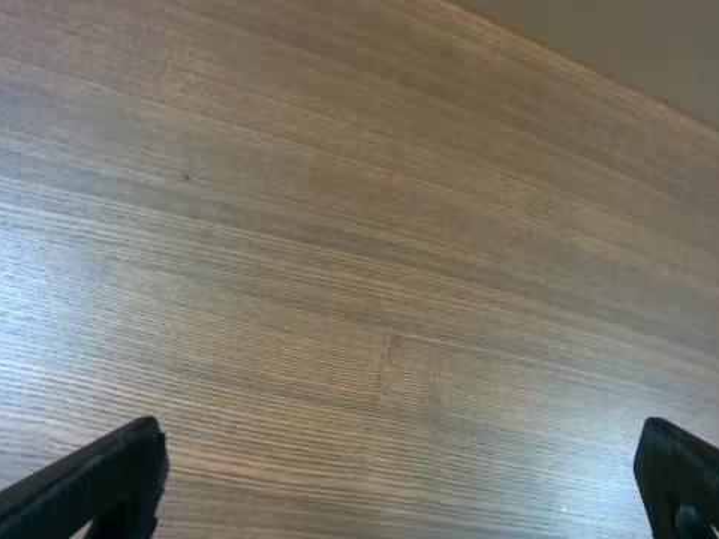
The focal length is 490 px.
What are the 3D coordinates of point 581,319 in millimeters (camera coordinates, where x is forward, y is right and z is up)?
(345, 165, -37)

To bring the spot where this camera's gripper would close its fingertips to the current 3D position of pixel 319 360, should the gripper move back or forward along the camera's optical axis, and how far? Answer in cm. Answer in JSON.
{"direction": "forward", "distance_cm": 19.7}

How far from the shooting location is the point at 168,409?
265 millimetres

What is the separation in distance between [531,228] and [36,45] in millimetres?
336

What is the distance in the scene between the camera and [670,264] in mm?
381

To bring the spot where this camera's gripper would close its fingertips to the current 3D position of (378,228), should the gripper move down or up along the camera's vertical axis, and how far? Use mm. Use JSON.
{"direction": "up", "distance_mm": 61}

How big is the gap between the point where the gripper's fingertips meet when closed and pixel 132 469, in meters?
0.048

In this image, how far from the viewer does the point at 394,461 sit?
28.6 cm

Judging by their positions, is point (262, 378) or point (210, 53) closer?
point (262, 378)

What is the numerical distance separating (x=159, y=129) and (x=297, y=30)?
4.79 inches

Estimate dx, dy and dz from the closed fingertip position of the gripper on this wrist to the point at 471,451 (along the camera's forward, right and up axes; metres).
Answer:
(0.204, 0.062, -0.080)

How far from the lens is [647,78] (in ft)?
1.345

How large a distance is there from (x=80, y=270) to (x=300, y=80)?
182 millimetres

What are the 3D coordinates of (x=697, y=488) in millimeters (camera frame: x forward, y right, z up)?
(71, 53, -35)

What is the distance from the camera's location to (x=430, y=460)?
0.291 metres

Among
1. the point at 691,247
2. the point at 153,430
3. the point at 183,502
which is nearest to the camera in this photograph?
the point at 153,430

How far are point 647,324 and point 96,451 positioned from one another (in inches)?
15.21

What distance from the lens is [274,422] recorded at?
276mm

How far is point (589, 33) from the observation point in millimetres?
384

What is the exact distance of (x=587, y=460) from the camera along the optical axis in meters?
0.317

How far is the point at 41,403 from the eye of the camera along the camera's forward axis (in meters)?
0.253

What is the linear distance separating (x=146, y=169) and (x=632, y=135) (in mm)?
388

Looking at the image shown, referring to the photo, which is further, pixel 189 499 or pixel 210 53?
pixel 210 53

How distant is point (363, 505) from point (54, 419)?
0.165m

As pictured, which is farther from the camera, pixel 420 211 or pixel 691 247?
pixel 691 247

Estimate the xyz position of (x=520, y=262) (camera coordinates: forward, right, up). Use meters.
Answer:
(0.345, 0.117, 0.005)

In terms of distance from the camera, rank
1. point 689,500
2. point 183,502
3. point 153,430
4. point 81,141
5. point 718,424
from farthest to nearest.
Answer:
point 718,424 → point 81,141 → point 183,502 → point 153,430 → point 689,500
